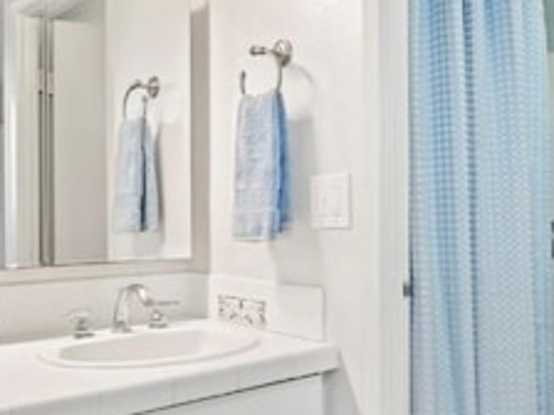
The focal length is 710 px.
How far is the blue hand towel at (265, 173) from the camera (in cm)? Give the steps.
Edges: (262, 92), (261, 240)
True span ≈ 36.9 cm
Apparent span = √((262 − 261)² + (240 − 92)²) = 148 px
Distance from the camera = focal length × true span ÷ apparent span = 710 × 36.9 ÷ 148 = 177.0 cm
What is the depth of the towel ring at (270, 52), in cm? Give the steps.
Edges: (247, 52), (294, 52)
True span ≈ 12.0 cm
Apparent span = 294 − 247 = 47 px
Distance from the camera = focal length × true span ÷ apparent span = 710 × 12.0 ÷ 47 = 181.3 cm
